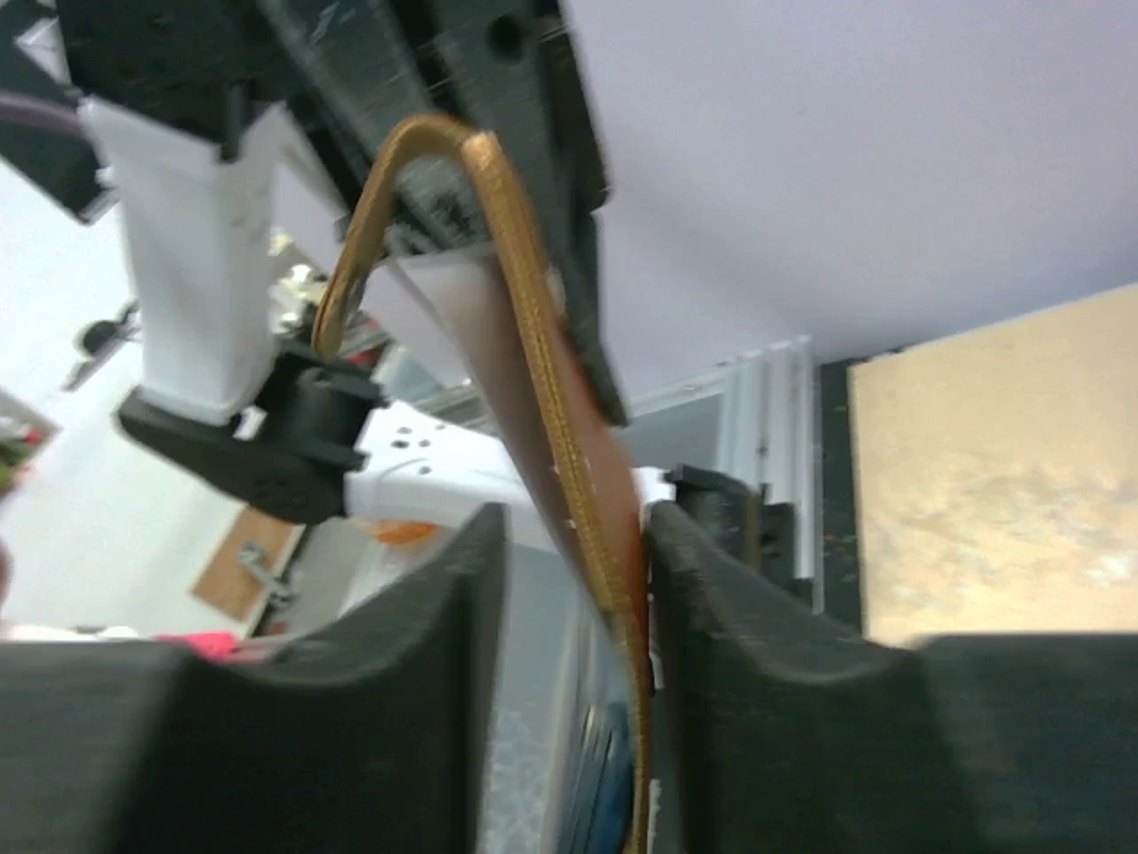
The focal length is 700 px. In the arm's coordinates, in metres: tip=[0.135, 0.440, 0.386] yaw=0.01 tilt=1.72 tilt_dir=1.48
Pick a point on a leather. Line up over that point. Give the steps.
Leather: at (530, 401)
Going straight down, the gripper lands: below the picture
Error right in the picture ≈ 0.014 m
Error up in the picture ≈ -0.008 m (measured in the arm's xy plane; from this camera angle, the point appears above the landing spot)
Picture right, in the arm's axes = (cos(yaw), sin(yaw)) = (cos(0.01), sin(0.01)) = (1.000, 0.010)
Picture up, in the arm's axes = (-sin(yaw), cos(yaw)) = (-0.010, 1.000)
Move = error right * picture right + error up * picture up = 0.014 * (1.000, 0.010) + (-0.008) * (-0.010, 1.000) = (0.014, -0.008) m
Target = tip + move = (0.135, 0.440) + (0.014, -0.008) = (0.149, 0.432) m
Length of the move = sqrt(0.014^2 + (-0.008)^2) = 0.016 m
Lined up before moving (within 0.02 m)? 0.016 < 0.02, so yes
